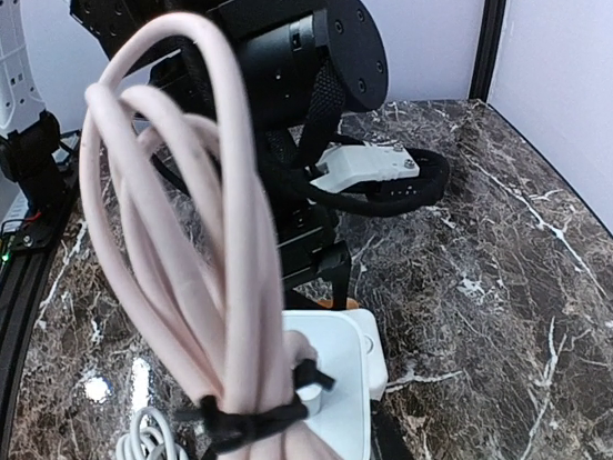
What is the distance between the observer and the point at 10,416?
0.253 m

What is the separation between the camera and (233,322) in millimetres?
65

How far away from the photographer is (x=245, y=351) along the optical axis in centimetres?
6.4

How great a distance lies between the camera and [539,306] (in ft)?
1.088

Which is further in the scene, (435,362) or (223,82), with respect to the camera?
(435,362)

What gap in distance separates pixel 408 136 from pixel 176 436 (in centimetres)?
49.6

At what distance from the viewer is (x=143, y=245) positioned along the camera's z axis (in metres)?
0.074

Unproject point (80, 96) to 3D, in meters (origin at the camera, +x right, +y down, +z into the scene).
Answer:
(-0.415, -0.244, 0.584)

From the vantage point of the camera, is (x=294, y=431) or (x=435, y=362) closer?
(x=294, y=431)

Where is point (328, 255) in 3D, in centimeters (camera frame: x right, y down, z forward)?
(1.3, 1.5, 22.8)

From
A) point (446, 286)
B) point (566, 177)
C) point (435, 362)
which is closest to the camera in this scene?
point (435, 362)

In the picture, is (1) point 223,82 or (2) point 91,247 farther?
(2) point 91,247

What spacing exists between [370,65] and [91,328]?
1.124ft

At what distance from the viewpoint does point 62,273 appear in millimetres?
377

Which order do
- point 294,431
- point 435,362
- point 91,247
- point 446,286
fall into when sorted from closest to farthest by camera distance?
point 294,431 → point 435,362 → point 446,286 → point 91,247

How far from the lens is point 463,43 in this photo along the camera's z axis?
2.066 feet

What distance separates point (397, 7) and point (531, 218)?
41.7 cm

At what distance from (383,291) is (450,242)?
103 mm

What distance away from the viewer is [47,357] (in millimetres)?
302

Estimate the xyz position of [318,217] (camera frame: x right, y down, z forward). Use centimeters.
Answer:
(0.7, -0.7, 21.8)

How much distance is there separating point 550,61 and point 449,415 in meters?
0.546

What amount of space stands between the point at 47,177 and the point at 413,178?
0.452 metres

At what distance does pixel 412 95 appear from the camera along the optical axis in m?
0.690
